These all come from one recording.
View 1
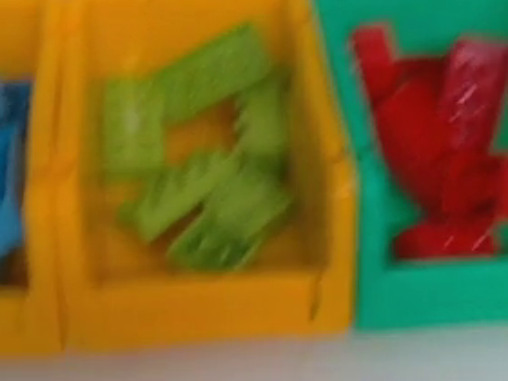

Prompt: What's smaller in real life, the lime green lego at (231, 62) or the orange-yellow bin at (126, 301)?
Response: The lime green lego

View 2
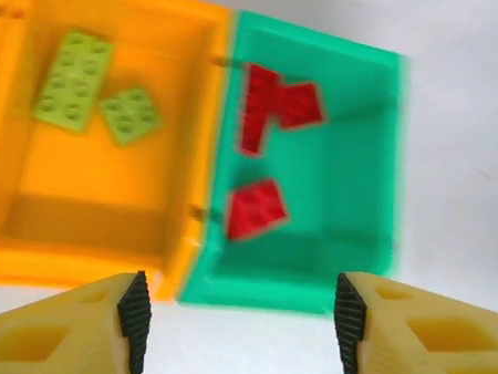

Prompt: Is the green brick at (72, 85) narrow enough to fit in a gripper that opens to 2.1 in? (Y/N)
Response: Y

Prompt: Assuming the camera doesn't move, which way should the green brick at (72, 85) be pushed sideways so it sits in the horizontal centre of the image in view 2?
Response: Right

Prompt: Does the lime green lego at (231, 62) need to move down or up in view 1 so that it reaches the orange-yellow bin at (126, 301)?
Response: Down

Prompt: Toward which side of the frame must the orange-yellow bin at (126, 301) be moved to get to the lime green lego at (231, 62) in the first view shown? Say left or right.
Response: Right

